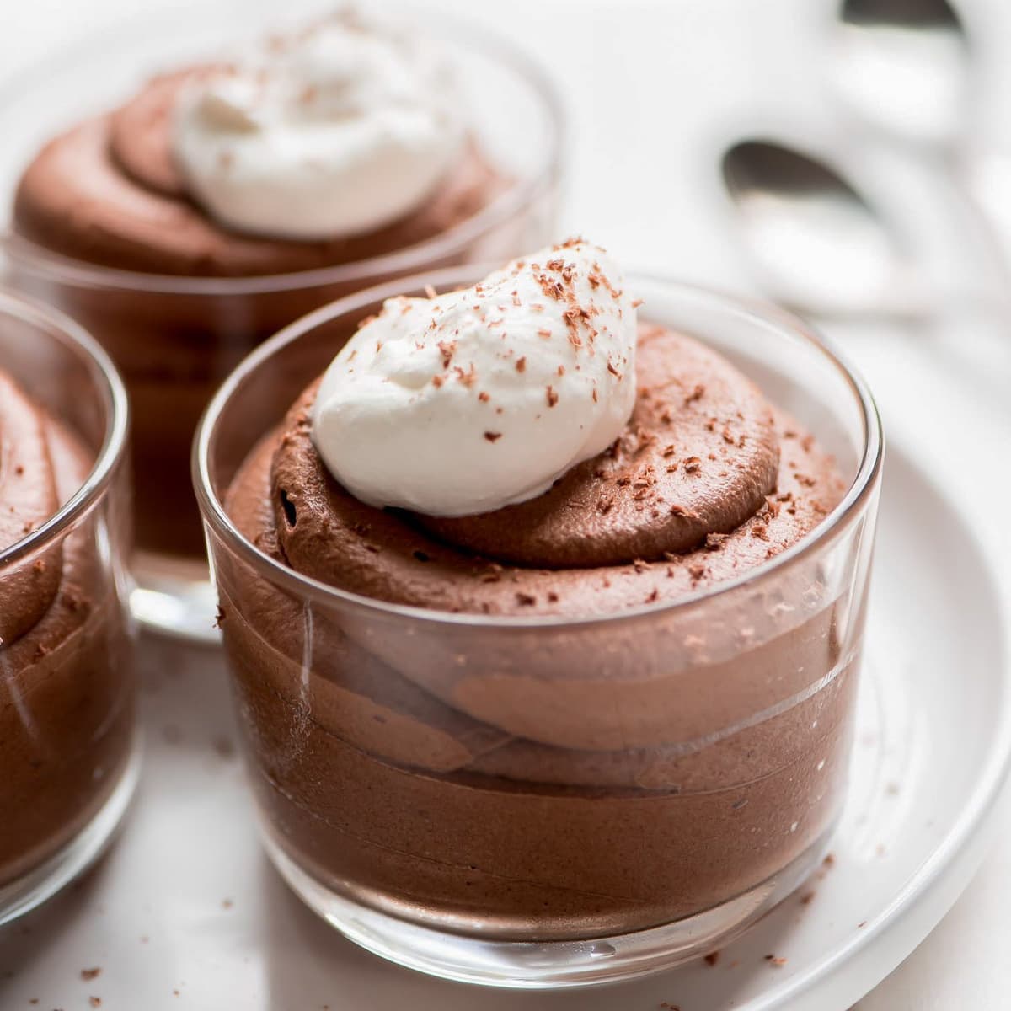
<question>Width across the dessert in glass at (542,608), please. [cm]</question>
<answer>I'd say 8.2 cm.</answer>
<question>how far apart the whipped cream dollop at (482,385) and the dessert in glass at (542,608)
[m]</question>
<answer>I'd say 0.027 m.</answer>
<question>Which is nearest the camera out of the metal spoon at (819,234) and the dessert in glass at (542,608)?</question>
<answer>Closer: the dessert in glass</answer>
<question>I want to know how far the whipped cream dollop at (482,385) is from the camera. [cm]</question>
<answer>About 24.6 cm.</answer>
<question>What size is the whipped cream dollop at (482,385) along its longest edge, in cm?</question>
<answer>Roughly 3.9 cm at its longest.</answer>
